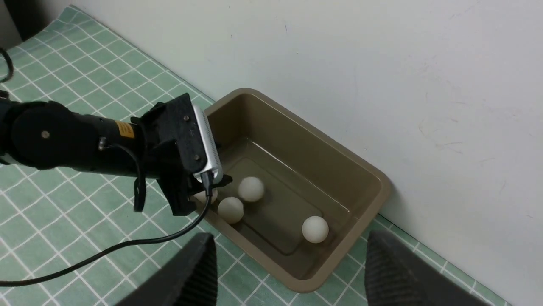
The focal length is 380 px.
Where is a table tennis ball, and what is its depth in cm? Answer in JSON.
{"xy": [315, 225], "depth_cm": 56.6}
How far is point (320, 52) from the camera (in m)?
0.515
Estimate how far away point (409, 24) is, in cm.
41.2
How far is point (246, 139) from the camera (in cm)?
69.6
